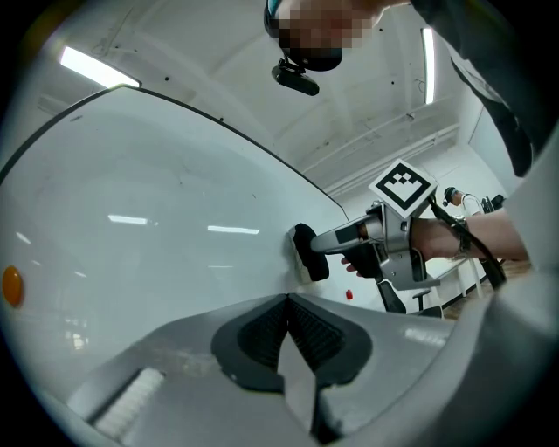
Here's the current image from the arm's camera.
**Question:** How much further away from here is the spot at pixel (328, 179) than the spot at pixel (244, 231)?
Options: 161 centimeters | 228 centimeters
**Answer:** 228 centimeters

**Question:** Identify the one closer to the camera: the eraser at (306, 253) or the spot at pixel (229, 144).
Options: the spot at pixel (229, 144) | the eraser at (306, 253)
**Answer:** the eraser at (306, 253)

**Question:** Need depth of the spot at pixel (293, 282) from the camera.
Options: 117 centimeters | 66 centimeters | 21 centimeters | 37 centimeters
**Answer:** 21 centimeters

**Question:** Work out how far the spot at pixel (244, 231) is from the eraser at (306, 253).
Options: 6 centimeters | 11 centimeters
**Answer:** 11 centimeters

**Question:** The spot at pixel (300, 208): how much farther than the spot at pixel (331, 231)?
Options: 11 centimeters | 20 centimeters
**Answer:** 20 centimeters

